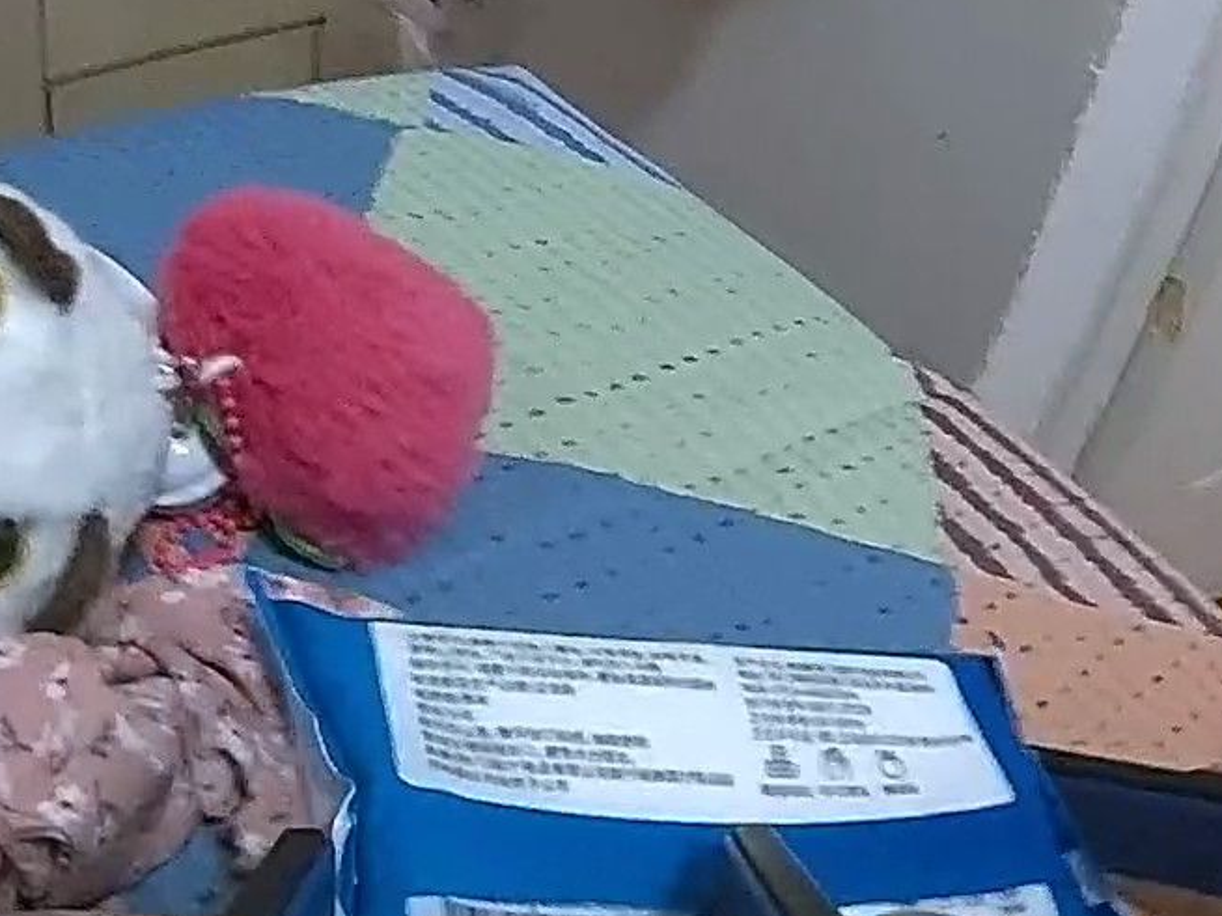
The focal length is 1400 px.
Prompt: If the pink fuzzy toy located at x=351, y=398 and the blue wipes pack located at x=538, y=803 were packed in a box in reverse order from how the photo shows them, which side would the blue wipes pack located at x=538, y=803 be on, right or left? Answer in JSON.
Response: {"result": "left"}

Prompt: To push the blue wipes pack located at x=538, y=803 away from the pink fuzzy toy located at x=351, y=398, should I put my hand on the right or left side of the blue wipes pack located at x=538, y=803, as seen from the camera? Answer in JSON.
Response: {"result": "left"}

